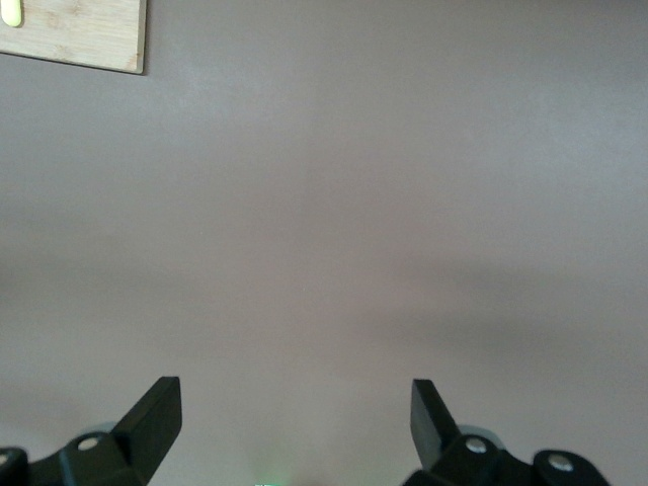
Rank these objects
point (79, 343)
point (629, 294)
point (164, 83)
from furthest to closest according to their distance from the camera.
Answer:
point (79, 343)
point (629, 294)
point (164, 83)

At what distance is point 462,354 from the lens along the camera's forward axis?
23.24 inches

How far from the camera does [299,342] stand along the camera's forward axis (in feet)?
1.963

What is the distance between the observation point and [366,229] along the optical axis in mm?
556

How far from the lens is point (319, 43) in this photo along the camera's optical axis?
1.656 feet

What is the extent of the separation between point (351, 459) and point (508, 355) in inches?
11.89

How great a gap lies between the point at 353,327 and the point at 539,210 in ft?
1.017

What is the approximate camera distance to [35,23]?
50.1cm

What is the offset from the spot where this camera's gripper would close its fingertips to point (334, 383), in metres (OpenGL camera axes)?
(0.023, -0.157, -0.447)

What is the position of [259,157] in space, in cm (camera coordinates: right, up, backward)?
(-9.2, 12.0, -54.0)

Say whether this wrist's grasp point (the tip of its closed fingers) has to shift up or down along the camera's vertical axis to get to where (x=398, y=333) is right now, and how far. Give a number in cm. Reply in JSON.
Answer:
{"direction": "down", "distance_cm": 7.4}

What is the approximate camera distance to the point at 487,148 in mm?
524

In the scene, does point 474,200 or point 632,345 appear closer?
point 474,200

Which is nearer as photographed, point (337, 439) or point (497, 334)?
point (497, 334)

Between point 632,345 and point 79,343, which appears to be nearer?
point 632,345

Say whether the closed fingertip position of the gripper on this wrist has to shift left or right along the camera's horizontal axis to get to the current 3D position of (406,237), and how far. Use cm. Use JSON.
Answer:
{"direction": "right", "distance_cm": 12.4}

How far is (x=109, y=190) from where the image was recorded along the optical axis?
0.559 metres

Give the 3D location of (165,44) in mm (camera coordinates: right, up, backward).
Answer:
(-213, 265, -513)

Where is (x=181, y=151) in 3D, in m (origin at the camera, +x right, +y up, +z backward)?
(-0.202, 0.130, -0.543)

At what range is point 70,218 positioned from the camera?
0.571m

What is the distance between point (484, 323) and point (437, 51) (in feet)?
1.261

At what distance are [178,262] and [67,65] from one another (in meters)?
0.304

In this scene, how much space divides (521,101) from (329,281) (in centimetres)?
35.5

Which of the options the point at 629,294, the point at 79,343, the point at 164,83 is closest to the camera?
the point at 164,83

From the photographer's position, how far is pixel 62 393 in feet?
2.087

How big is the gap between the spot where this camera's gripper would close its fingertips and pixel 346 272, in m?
0.409

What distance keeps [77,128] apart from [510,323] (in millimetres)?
681
